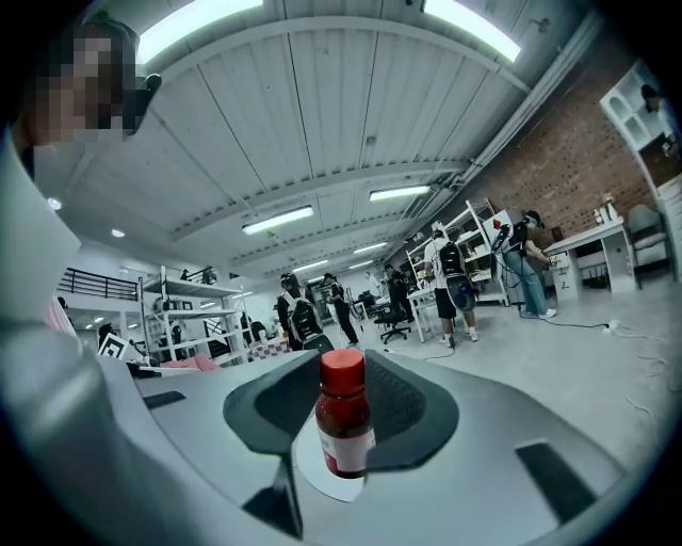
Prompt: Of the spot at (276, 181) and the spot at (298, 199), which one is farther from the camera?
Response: It's the spot at (298, 199).

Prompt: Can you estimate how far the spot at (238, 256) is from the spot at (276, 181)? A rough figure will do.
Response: Around 2.8m.

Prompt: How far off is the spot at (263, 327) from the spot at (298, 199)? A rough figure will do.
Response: Roughly 3.4m.

